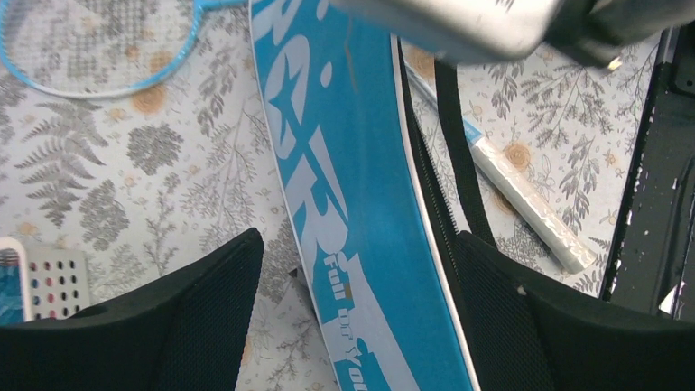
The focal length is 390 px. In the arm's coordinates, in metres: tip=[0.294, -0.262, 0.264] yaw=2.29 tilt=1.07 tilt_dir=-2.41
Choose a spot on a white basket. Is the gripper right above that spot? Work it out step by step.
White basket: pixel (53, 268)
Where the gripper would land: (370, 253)
Offset right in the picture ≈ -0.297 m
Offset up in the picture ≈ -0.017 m
Picture right, in the arm's axes = (cos(yaw), sin(yaw)) = (cos(2.29), sin(2.29)) = (-0.659, 0.752)
Picture up, in the arm's axes = (-sin(yaw), cos(yaw)) = (-0.752, -0.659)
Move = offset right × picture right + offset up × picture up = -0.297 × (-0.659, 0.752) + (-0.017) × (-0.752, -0.659) = (0.209, -0.212) m
Goal = tip + move = (0.294, -0.262) + (0.209, -0.212) = (0.503, -0.474) m
Length of the move = √(0.209² + (-0.212)²) = 0.298 m
Lined up (within 0.02 m)? 0.298 ≥ 0.02, so no
